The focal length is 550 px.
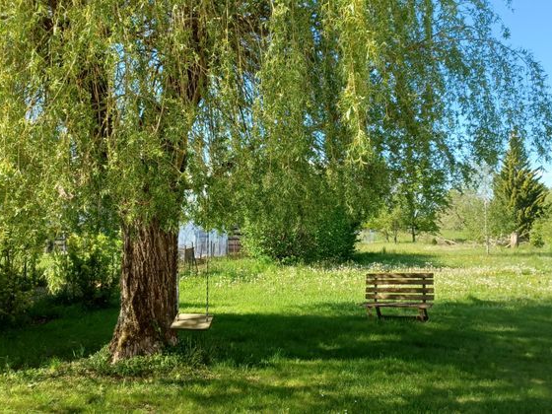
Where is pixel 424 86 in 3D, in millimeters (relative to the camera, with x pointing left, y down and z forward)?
(-1839, -1499, 6820)

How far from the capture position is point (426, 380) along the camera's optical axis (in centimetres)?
706

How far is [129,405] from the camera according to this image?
19.5 ft

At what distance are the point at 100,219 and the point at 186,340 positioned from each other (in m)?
3.35

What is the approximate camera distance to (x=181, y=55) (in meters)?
5.46

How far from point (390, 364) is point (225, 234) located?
3549 millimetres

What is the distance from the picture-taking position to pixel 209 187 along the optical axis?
5.33 metres

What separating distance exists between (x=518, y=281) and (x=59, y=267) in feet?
51.8

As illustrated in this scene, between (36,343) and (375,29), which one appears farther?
(36,343)

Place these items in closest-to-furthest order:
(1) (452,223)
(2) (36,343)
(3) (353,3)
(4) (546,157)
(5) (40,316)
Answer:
(3) (353,3), (4) (546,157), (2) (36,343), (5) (40,316), (1) (452,223)

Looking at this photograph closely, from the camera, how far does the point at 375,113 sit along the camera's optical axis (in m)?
6.17

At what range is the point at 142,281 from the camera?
7409mm

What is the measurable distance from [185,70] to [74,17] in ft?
3.86

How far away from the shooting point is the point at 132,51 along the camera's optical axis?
5.16m

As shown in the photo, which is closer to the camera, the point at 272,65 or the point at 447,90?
the point at 272,65

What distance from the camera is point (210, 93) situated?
5582 mm

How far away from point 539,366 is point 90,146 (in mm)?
6834

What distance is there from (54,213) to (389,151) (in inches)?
157

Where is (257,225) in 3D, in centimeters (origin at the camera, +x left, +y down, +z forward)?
(21, 21, 634)

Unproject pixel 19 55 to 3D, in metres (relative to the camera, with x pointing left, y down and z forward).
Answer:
(2.55, -1.50, 5.37)

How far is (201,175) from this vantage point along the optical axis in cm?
527

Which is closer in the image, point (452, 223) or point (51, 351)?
point (51, 351)

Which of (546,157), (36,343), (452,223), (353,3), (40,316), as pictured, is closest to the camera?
(353,3)
